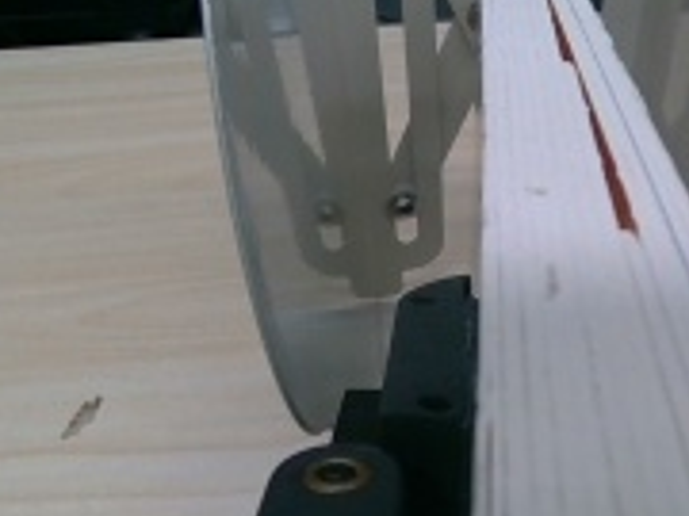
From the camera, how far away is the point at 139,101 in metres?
0.37

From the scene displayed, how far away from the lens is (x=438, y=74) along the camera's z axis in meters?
0.22

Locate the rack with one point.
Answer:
(311,101)

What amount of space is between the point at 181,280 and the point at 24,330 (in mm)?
50

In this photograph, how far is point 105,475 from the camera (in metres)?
0.23

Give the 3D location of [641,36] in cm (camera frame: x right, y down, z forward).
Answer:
(7.3, -5.4, 19.8)

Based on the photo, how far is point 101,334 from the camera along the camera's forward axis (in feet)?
0.89

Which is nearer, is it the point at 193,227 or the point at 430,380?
the point at 430,380

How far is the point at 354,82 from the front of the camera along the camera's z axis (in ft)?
0.68

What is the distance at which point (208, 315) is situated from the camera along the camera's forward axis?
0.27 meters

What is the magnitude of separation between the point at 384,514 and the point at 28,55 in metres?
0.38

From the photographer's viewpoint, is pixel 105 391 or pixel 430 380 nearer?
pixel 430 380

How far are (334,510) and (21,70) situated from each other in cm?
36.5

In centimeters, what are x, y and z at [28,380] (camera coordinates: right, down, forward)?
(-9.2, 3.7, 26.0)

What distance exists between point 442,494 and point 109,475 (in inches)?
6.43

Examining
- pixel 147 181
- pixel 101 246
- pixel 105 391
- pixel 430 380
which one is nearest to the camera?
pixel 430 380

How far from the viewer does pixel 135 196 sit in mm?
321

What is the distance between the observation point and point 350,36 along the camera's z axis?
19.9cm

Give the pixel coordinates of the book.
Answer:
(610, 353)
